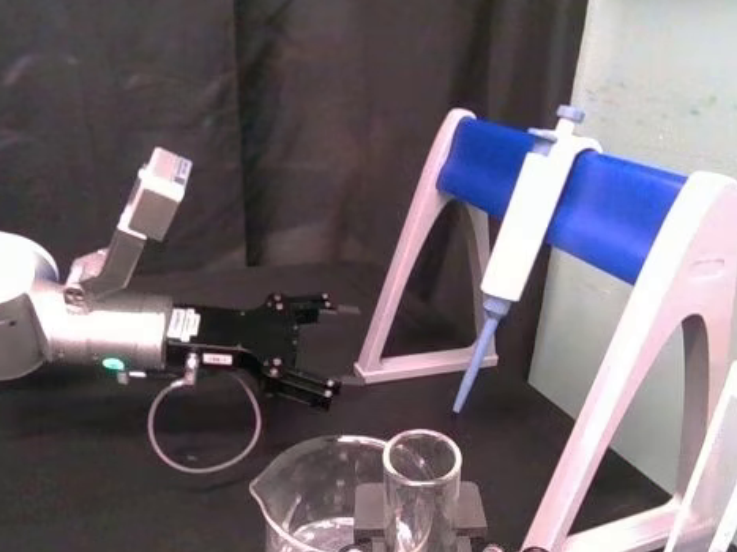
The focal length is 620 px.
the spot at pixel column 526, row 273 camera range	44.2 cm
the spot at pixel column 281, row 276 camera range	89.3 cm
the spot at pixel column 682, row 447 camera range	44.1 cm
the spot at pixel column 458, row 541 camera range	13.9 cm
